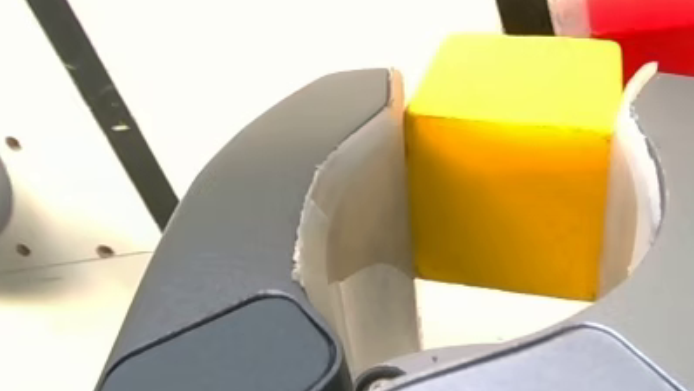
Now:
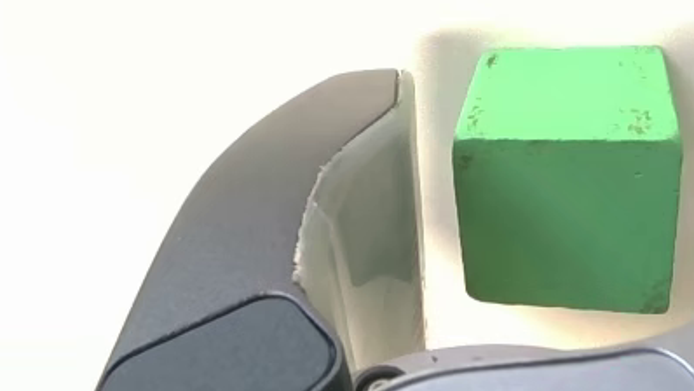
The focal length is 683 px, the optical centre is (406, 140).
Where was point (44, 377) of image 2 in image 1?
out of view
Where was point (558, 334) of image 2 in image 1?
out of view
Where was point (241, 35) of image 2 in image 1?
out of view
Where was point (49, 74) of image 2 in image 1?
out of view
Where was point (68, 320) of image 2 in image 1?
out of view
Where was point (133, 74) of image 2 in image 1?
out of view
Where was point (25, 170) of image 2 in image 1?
out of view
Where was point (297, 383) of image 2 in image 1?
on the gripper
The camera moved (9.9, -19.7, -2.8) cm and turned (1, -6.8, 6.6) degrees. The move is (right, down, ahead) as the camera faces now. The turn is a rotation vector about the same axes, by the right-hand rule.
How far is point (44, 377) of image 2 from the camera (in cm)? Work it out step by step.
In image 1: out of view, so can't triangulate
Estimated depth ~ 27.1 cm
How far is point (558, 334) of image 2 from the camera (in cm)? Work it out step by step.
In image 1: out of view, so can't triangulate
Estimated depth ~ 19.2 cm
